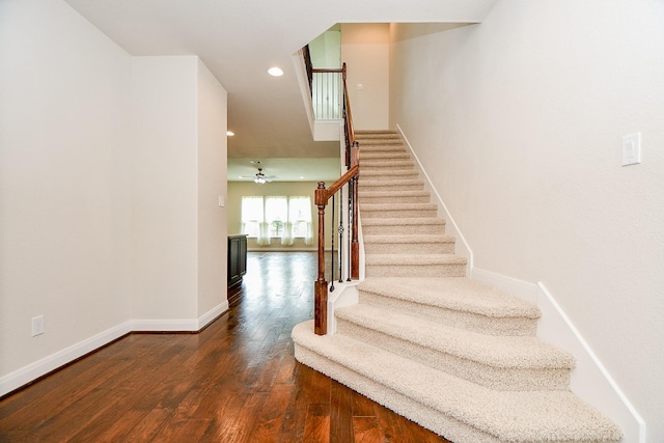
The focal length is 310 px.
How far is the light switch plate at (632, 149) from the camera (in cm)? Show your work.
Edge pixels: (632, 133), (631, 165)
Physical size ≈ 12.9 cm
Size in pixels = sqrt((632 - 631)^2 + (165 - 133)^2) = 32 px
Depth = focal length * physical size / size in pixels = 310 * 12.9 / 32 = 125.0 cm
